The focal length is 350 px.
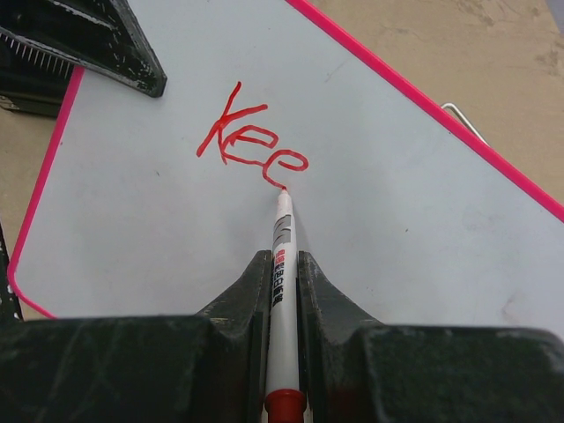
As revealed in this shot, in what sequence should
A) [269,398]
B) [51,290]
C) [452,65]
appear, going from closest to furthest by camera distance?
[269,398] < [51,290] < [452,65]

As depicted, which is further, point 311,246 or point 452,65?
point 452,65

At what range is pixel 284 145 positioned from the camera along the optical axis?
0.637 feet

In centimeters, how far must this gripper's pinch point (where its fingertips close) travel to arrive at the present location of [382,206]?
7.5

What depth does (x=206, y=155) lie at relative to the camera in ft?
0.67

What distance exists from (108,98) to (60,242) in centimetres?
11.6

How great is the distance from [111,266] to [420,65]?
401 millimetres

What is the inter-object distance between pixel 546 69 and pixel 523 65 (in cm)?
3.5

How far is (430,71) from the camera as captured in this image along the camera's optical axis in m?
0.42

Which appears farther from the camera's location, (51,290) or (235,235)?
(51,290)

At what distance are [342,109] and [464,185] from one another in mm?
77

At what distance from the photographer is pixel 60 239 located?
24.7 cm

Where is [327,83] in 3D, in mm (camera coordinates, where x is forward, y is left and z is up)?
(177, -20, 69)

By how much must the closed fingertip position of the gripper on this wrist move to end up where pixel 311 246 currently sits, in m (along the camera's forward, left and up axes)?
(0.064, -0.015, 0.000)

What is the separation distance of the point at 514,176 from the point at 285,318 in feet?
0.49

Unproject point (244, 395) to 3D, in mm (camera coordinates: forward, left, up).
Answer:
(63, 8, -32)

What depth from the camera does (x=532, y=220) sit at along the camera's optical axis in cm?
18.3

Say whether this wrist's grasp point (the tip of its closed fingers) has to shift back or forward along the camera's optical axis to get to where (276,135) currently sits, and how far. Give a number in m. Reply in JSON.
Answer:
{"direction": "forward", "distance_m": 0.044}

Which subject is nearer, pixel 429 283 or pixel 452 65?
pixel 429 283

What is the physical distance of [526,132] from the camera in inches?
16.86

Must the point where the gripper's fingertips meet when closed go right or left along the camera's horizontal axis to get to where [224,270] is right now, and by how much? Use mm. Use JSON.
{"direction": "left", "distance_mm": 42}

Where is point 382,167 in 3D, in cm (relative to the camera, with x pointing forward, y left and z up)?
(18.8, -5.1, 2.7)

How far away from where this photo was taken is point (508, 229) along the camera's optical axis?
187 mm

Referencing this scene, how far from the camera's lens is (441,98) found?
41.6 centimetres

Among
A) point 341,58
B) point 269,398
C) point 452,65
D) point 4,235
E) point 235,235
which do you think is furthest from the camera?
point 452,65

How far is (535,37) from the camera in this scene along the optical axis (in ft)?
1.51

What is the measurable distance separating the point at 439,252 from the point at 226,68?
6.18 inches
